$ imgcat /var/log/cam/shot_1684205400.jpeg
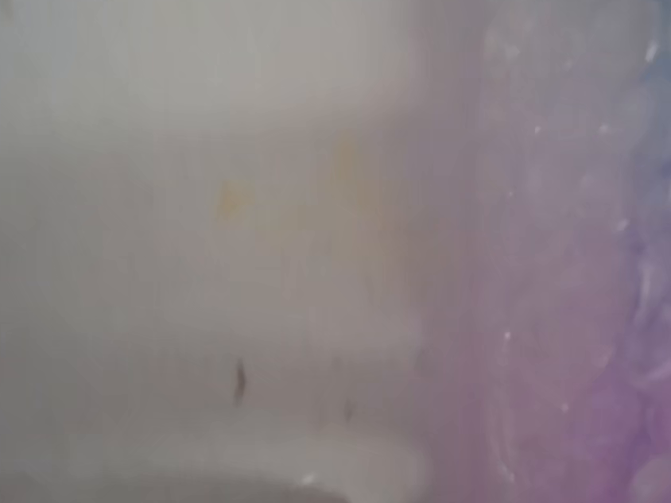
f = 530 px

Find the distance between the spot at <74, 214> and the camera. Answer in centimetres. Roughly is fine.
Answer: 8
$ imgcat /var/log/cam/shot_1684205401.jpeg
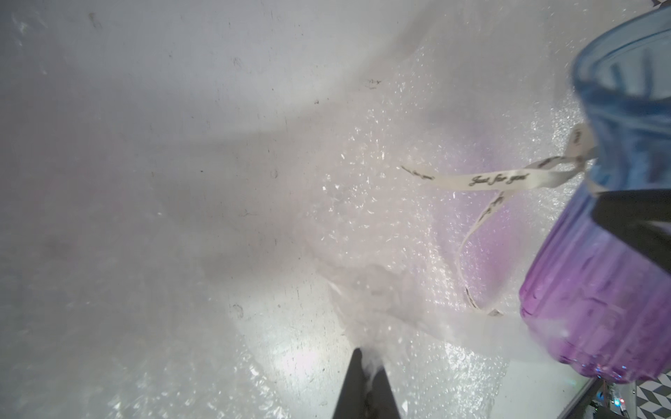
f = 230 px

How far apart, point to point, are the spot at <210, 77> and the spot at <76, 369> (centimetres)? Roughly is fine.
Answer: 14
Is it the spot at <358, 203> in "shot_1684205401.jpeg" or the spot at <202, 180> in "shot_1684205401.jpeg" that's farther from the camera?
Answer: spot at <358, 203> in "shot_1684205401.jpeg"
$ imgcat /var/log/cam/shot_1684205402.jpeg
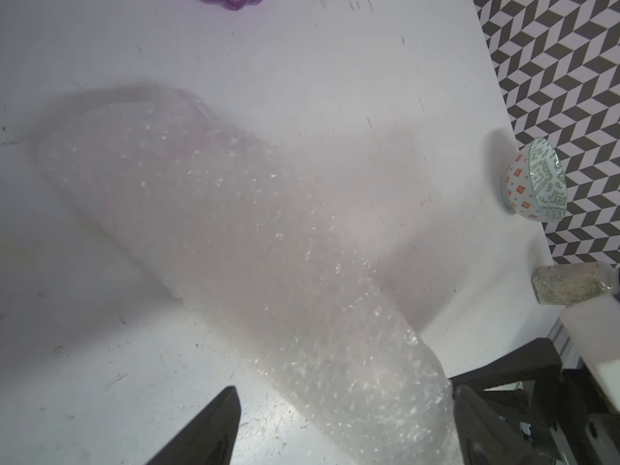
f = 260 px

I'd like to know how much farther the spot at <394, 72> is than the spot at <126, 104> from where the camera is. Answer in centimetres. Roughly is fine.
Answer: 15
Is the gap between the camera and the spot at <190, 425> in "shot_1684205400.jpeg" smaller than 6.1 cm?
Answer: nope
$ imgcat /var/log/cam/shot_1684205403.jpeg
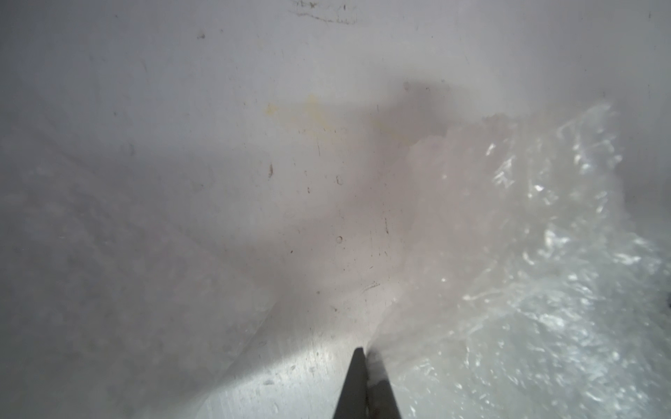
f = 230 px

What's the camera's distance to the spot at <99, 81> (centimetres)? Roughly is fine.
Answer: 9
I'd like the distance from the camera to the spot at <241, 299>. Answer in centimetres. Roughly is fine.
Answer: 11
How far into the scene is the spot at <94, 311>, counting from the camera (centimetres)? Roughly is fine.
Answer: 9
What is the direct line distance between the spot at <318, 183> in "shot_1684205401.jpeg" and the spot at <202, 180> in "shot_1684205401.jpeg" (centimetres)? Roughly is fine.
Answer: 7
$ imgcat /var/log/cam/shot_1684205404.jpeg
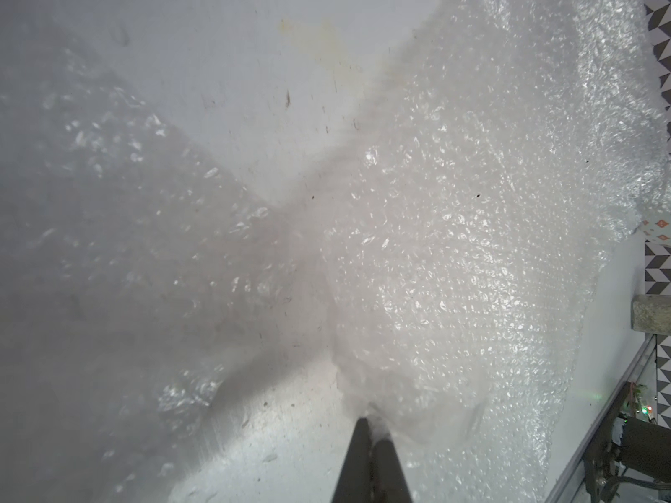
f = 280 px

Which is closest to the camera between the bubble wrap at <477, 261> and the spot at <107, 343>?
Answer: spot at <107, 343>
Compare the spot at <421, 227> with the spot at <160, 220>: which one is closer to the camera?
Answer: spot at <160, 220>
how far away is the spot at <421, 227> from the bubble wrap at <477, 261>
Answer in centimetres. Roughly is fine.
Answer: 5
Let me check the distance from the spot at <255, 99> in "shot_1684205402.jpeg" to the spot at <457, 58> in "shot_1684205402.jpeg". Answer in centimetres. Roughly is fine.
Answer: 38
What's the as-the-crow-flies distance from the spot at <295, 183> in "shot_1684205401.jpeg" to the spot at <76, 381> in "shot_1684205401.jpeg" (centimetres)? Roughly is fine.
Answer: 13
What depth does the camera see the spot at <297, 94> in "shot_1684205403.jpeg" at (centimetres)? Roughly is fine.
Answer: 12
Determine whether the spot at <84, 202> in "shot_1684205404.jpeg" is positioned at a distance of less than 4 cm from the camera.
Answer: nope
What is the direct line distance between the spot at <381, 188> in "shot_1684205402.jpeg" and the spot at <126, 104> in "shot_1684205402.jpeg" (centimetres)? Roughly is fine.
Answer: 23
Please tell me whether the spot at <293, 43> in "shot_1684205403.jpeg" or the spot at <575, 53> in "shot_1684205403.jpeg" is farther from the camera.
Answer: spot at <575, 53> in "shot_1684205403.jpeg"
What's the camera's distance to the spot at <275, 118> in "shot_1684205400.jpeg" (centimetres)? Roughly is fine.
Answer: 9
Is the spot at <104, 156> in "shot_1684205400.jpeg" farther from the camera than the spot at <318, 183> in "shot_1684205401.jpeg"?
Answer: nope
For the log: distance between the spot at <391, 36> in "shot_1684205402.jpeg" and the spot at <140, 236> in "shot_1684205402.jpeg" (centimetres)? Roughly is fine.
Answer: 36
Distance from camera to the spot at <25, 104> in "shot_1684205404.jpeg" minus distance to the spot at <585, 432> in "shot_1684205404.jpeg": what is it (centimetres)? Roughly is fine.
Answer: -25
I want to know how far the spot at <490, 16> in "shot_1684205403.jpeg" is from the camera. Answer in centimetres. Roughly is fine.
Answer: 17
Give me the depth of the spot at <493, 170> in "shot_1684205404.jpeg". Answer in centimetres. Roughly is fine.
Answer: 18
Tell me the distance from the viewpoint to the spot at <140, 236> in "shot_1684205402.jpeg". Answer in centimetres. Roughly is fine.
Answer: 17
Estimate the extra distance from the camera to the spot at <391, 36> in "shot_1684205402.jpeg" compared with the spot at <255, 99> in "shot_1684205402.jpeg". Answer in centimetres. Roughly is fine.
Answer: 11
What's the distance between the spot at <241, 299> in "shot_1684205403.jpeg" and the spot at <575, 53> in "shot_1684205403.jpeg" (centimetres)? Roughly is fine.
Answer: 32
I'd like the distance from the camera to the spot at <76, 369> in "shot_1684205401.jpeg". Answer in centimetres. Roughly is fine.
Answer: 10
